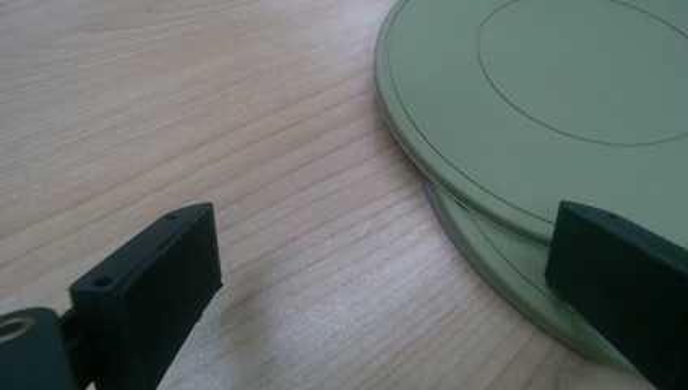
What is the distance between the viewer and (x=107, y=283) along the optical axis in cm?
6.0

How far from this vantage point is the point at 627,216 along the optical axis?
96 mm

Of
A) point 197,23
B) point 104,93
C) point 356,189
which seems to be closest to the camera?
point 356,189

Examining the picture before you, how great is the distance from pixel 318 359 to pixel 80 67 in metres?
0.170

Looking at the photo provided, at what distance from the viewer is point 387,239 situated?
0.118 m

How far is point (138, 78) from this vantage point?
159 mm

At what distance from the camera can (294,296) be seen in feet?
0.361

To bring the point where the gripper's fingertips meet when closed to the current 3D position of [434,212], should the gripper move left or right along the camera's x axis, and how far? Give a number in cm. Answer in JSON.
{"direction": "right", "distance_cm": 2.2}

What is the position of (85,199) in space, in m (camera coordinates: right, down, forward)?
(-0.096, 0.001, 0.129)

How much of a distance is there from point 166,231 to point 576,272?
88mm

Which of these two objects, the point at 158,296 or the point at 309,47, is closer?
the point at 158,296

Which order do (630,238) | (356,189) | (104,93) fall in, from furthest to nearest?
(104,93), (356,189), (630,238)

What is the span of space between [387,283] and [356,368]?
0.026 m

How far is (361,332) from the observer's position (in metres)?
0.104

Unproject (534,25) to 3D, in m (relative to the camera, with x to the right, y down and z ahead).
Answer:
(0.079, -0.070, 0.145)

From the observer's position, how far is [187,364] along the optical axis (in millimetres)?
102

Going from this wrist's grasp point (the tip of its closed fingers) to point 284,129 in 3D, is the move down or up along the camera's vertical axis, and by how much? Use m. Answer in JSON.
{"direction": "up", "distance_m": 0.034}

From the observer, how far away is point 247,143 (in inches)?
5.47

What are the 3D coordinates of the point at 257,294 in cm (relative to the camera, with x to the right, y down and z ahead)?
(-2.7, 3.1, 11.1)

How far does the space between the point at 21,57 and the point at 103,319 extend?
0.181m

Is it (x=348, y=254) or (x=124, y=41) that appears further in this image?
(x=124, y=41)

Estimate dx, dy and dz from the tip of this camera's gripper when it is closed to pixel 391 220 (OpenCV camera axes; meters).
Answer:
(0.007, 0.001, 0.008)

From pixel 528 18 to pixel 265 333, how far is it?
0.523 feet

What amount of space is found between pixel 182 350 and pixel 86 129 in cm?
10.3

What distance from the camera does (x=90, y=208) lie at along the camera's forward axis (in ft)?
0.417

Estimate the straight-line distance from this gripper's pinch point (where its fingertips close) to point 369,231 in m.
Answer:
0.008

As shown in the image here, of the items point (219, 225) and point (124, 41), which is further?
point (124, 41)
